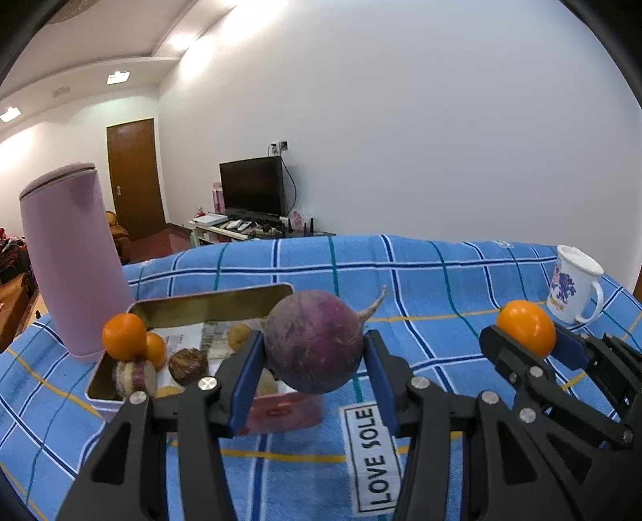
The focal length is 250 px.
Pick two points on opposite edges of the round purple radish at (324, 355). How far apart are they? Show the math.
Real size ≈ 4.8 cm
Edge pixels: (323, 291), (325, 393)
Size in pixels = √((325 - 323)² + (393 - 291)²) = 102 px
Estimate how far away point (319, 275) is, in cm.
31.8
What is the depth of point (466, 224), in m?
1.081
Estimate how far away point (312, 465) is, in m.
0.131
